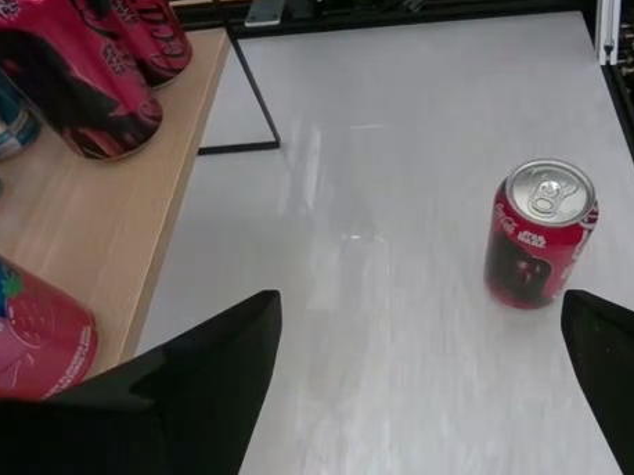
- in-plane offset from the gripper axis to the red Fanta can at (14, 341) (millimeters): left by 148; down by 42
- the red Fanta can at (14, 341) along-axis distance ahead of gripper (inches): 2
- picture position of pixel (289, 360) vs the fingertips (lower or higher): lower
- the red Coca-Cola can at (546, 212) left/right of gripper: right
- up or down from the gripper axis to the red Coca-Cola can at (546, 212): down
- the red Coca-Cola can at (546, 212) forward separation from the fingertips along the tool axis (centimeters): 16
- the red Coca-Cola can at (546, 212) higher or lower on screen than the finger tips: higher
